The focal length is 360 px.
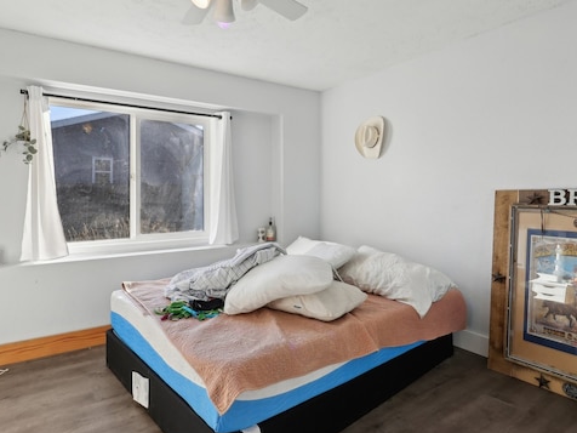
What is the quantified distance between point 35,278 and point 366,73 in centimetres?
347

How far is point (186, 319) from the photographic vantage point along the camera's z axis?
2039mm

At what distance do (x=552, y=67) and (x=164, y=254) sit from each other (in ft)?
10.9

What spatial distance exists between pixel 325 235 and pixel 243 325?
8.00 feet

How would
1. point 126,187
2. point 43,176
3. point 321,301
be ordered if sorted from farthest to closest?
point 126,187 → point 43,176 → point 321,301

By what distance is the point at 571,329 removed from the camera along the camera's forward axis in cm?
240

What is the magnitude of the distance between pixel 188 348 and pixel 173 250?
1.87 meters

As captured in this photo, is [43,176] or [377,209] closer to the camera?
[43,176]

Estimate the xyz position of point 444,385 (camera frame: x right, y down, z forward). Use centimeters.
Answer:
(102, 111, 249)

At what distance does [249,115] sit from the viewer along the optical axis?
13.1 feet

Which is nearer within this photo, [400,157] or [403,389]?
[403,389]

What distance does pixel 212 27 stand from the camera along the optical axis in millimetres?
2544

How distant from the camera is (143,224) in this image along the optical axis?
3455 millimetres

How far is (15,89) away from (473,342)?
4137 mm

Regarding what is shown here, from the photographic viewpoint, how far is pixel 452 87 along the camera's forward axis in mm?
3006

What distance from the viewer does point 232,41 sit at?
2774mm

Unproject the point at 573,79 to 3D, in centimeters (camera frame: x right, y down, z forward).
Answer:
(184, -89, 240)

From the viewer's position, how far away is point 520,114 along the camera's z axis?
2.64 metres

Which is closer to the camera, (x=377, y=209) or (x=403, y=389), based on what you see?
(x=403, y=389)

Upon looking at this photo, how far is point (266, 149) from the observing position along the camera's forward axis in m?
4.15

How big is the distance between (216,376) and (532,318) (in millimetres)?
2208

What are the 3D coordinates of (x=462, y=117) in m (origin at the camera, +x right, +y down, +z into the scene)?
(1.40, -0.81, 2.97)

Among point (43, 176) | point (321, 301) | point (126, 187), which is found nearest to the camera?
point (321, 301)
